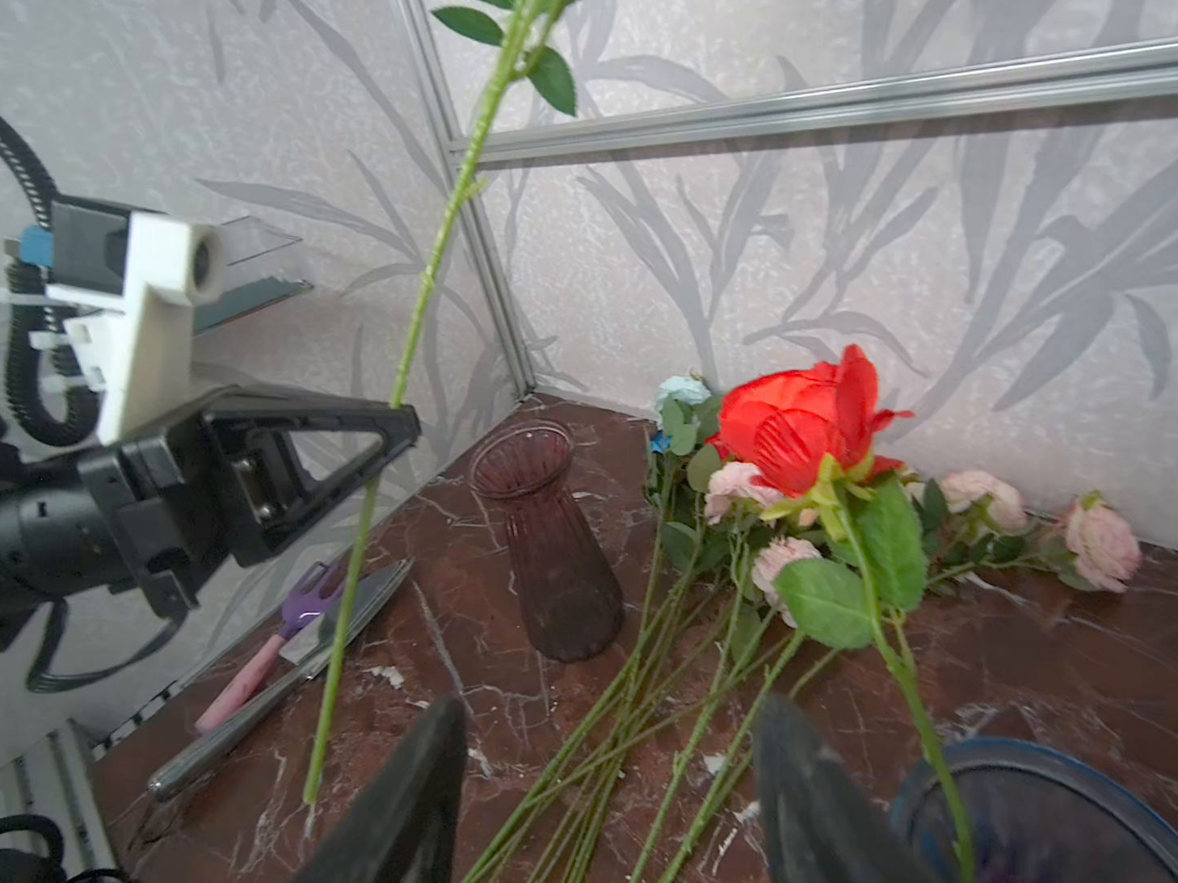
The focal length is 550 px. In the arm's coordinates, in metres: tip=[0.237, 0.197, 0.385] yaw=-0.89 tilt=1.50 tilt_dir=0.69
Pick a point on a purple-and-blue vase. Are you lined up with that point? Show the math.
Purple-and-blue vase: pixel (1042, 831)
Where the gripper would land if lowered straight down: below the picture
Offset right in the picture ≈ 0.137 m
Offset up in the picture ≈ 0.046 m
Picture right, in the arm's axes = (cos(yaw), sin(yaw)) = (cos(-0.89), sin(-0.89)) = (0.629, -0.777)
Picture up, in the arm's axes = (-sin(yaw), cos(yaw)) = (0.777, 0.629)
Move = offset right × picture right + offset up × picture up = 0.137 × (0.629, -0.777) + 0.046 × (0.777, 0.629) = (0.122, -0.078) m
Goal = tip + move = (0.237, 0.197) + (0.122, -0.078) = (0.359, 0.119) m
Distance to move = √(0.122² + (-0.078)²) = 0.145 m
Lined up (within 0.02 m)? 0.145 ≥ 0.02, so no
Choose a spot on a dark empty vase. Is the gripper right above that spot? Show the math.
Dark empty vase: pixel (547, 546)
Where the gripper would land if lowered straight down: below the picture
Offset right in the picture ≈ -0.096 m
Offset up in the picture ≈ 0.296 m
Picture right, in the arm's axes = (cos(yaw), sin(yaw)) = (cos(-0.89), sin(-0.89)) = (0.629, -0.777)
Picture up, in the arm's axes = (-sin(yaw), cos(yaw)) = (0.777, 0.629)
Move = offset right × picture right + offset up × picture up = -0.096 × (0.629, -0.777) + 0.296 × (0.777, 0.629) = (0.170, 0.261) m
Goal = tip + move = (0.237, 0.197) + (0.170, 0.261) = (0.407, 0.458) m
Distance to move = √(0.170² + 0.261²) = 0.311 m
Lined up (within 0.02 m)? 0.311 ≥ 0.02, so no
